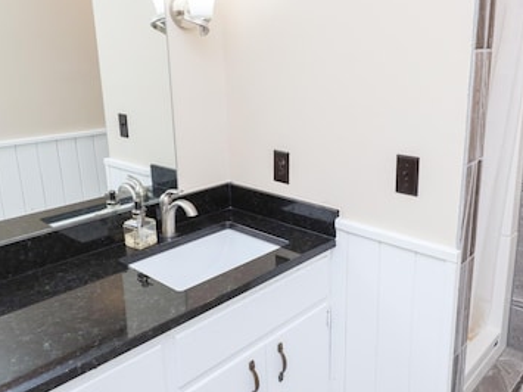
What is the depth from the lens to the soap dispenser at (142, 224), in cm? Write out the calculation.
Edge pixels: (139, 204), (139, 250)
True size parallel to the image plane ≈ 15.4 cm
Size in the image = 250 - 204 = 46 px
Focal length ≈ 470 px
Depth = focal length * true size / size in the image = 470 * 15.4 / 46 = 157.3 cm
